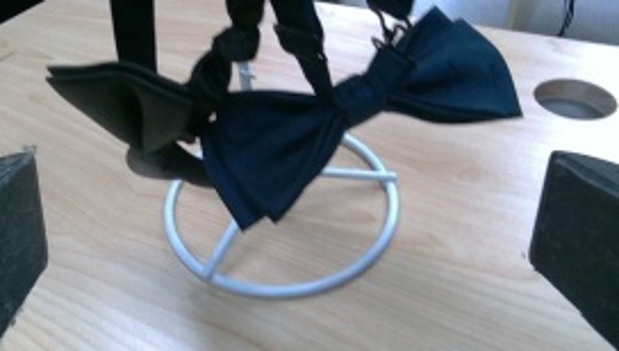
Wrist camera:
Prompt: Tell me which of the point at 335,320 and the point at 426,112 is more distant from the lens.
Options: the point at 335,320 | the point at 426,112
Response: the point at 335,320

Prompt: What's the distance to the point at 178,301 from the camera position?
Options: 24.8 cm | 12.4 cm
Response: 24.8 cm

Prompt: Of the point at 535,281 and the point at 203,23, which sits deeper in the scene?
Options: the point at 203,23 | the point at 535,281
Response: the point at 203,23

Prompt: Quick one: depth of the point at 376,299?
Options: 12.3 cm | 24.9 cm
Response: 24.9 cm

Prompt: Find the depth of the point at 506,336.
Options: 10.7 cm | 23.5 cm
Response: 23.5 cm

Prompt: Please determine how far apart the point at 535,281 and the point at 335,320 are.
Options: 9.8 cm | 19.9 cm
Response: 9.8 cm

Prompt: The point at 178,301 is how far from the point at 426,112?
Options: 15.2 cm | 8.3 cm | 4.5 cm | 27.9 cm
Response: 15.2 cm

